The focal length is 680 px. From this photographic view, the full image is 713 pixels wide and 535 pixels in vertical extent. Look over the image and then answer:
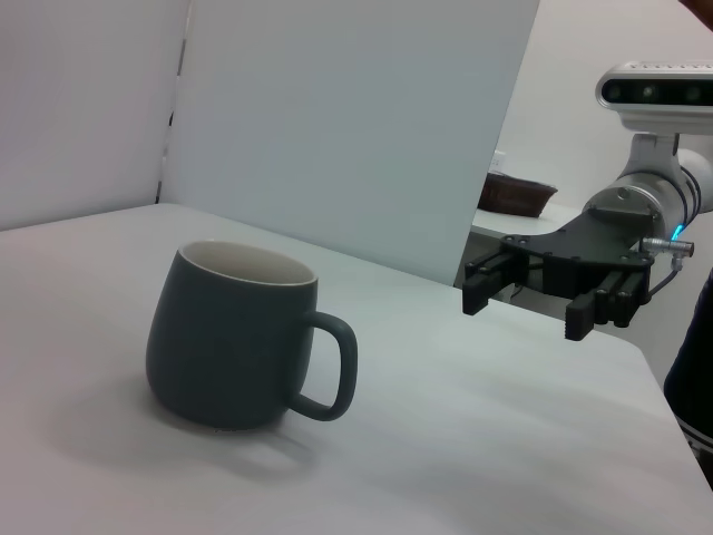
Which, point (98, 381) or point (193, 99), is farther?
point (193, 99)

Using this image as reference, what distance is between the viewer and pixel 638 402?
1.932 feet

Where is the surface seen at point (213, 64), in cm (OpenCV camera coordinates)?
(-16.9, -25.7, 85.0)

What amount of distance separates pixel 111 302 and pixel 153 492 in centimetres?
23.9

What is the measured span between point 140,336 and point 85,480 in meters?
0.173

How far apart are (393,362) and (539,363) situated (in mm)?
166

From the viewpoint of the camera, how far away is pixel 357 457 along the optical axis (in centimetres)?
38.4

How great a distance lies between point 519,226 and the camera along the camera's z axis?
5.442 ft

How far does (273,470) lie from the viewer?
0.351 metres

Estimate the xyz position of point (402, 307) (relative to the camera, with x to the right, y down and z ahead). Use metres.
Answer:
(0.055, 0.038, 0.696)

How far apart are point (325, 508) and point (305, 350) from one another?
0.094 m

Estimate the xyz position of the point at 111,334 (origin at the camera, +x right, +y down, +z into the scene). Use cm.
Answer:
(-16.1, 4.4, 46.3)

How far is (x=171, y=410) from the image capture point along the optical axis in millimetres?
380

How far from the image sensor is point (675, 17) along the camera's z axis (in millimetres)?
1922

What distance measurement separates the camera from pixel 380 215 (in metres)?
0.840

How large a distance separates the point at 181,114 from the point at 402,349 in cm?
47.8

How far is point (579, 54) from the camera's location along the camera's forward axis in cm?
200.6

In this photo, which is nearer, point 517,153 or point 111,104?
point 111,104

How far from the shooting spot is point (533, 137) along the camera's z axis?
6.925ft

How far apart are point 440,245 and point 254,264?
0.444 meters

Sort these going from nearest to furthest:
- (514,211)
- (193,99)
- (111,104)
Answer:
1. (111,104)
2. (193,99)
3. (514,211)

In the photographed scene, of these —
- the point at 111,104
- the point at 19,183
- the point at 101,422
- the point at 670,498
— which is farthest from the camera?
the point at 111,104

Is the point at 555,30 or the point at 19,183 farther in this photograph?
the point at 555,30
